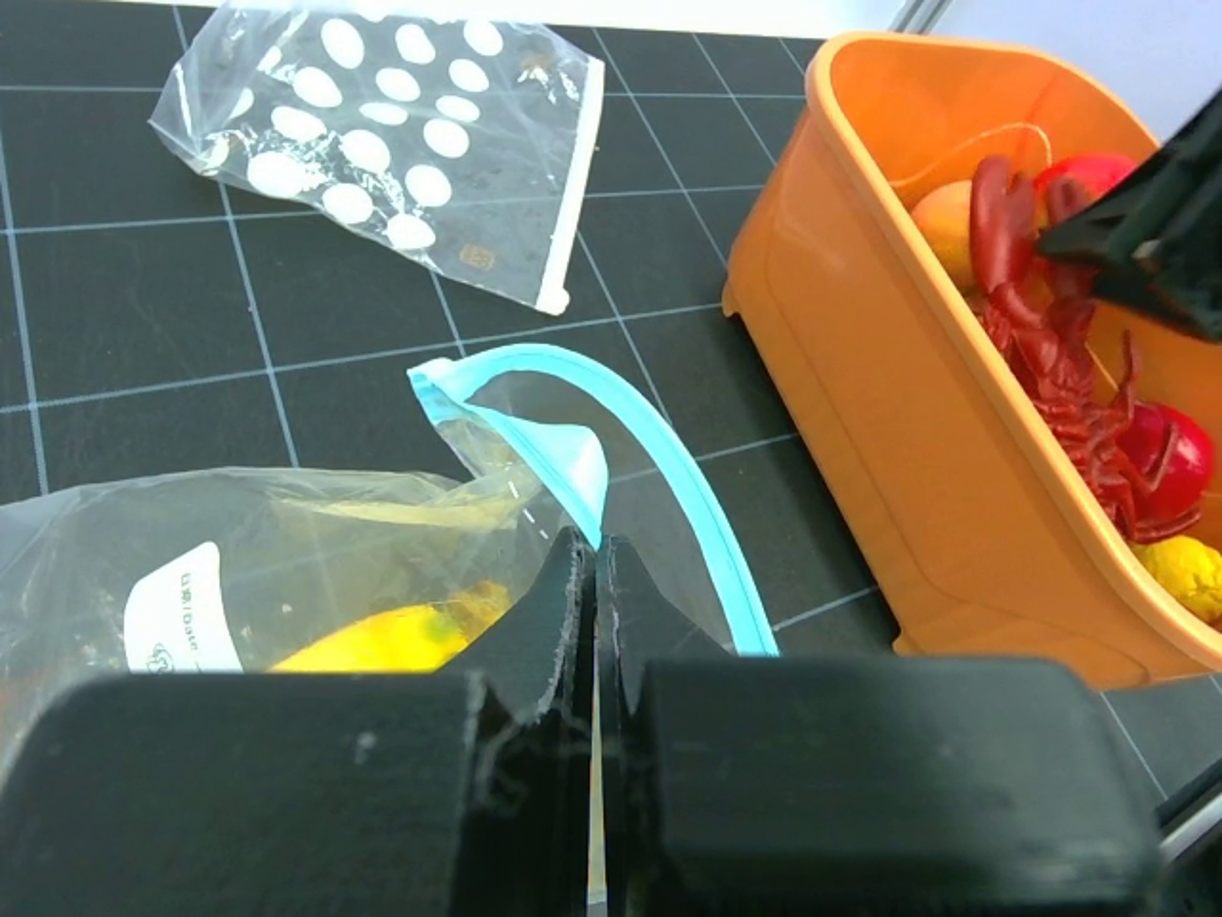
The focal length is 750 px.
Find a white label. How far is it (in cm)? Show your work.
Location: (176, 631)
Opposite edges: (124, 626), (221, 607)
Apparent size = sqrt((221 - 124)**2 + (626 - 607)**2) = 99 px
True size ~ 3.9 cm
Depth = focal length * true size / apparent size = 750 * 3.9 / 99 = 29.5 cm
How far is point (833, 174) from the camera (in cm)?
38.1
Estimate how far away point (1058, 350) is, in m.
0.414
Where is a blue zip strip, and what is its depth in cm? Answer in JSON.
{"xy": [443, 381], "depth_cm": 20.6}
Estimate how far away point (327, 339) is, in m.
0.412
